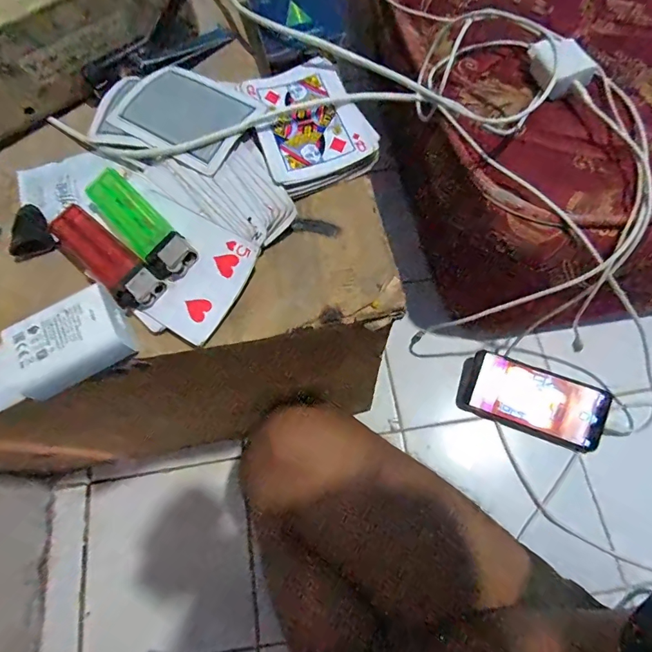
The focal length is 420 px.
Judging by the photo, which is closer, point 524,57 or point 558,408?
point 524,57

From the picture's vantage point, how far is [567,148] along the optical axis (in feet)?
1.339

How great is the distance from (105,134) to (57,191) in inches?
1.84

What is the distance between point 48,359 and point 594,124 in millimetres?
495

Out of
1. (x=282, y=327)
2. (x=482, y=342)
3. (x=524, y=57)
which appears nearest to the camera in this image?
(x=282, y=327)

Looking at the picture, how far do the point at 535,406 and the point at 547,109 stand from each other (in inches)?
12.99

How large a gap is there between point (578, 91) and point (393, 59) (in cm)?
20.5

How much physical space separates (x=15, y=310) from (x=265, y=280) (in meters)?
0.143

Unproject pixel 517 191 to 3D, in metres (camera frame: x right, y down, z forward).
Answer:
(0.177, -0.124, 0.385)

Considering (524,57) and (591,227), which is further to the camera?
(524,57)

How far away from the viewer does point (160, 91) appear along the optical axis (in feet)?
0.894

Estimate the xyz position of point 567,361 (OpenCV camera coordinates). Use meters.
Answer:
(0.316, 0.047, 0.544)

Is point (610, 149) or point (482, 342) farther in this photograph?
point (482, 342)

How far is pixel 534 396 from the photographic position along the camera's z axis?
50.9cm

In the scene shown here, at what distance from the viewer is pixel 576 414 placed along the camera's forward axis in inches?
19.58

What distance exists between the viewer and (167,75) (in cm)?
27.7

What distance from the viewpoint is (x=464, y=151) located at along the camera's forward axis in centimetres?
41.0

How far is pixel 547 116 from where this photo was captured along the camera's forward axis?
1.362 ft

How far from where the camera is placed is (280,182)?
24.2cm

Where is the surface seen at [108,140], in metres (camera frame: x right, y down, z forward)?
(-0.136, -0.116, 0.261)

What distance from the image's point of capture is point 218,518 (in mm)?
513

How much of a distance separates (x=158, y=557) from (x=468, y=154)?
56.3 centimetres

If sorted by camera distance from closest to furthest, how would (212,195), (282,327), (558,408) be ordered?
(282,327), (212,195), (558,408)
